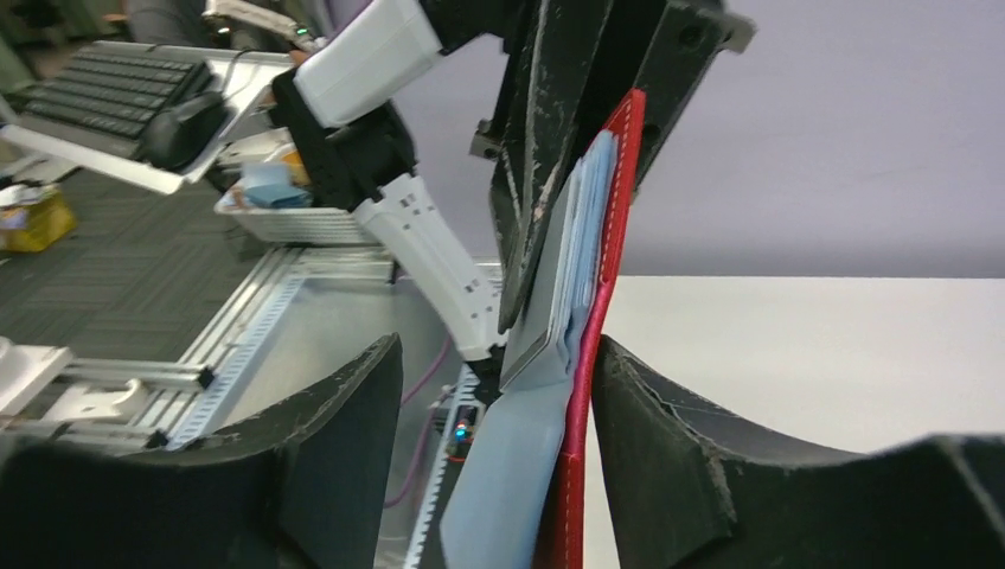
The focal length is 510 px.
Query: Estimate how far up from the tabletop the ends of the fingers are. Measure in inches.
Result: I'd estimate 16.3 in.
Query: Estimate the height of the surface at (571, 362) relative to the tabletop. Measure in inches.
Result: Its height is 16.6 in.
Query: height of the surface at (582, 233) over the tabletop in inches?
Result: It's 17.5 in up.
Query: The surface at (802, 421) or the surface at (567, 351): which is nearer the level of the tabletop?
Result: It's the surface at (802, 421).
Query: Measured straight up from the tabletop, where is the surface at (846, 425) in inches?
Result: It's 0.0 in up.
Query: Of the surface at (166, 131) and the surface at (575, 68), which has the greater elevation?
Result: It's the surface at (575, 68).
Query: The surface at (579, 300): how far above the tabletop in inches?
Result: It's 17.1 in up.
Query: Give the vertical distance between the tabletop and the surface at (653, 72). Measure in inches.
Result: It's 18.2 in up.
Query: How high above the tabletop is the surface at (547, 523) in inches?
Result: It's 15.6 in up.
